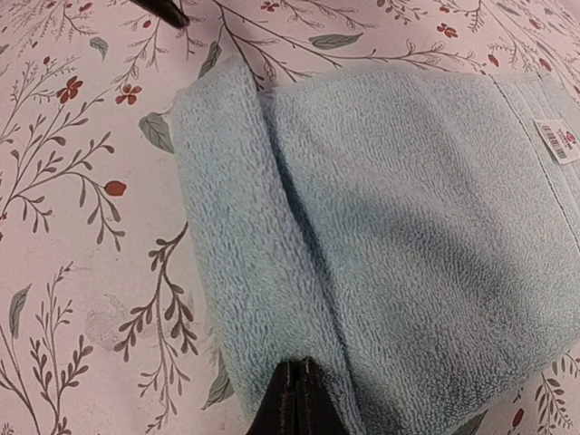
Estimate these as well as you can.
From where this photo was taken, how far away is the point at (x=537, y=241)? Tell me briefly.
Its depth is about 0.111 m.

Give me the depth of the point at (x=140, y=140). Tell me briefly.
The depth is 0.130 m.

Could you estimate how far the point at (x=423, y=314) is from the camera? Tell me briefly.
I'd say 0.098 m.

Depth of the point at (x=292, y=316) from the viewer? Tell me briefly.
The point at (x=292, y=316) sits about 0.093 m away.

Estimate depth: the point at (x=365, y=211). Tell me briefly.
Approximately 0.110 m.

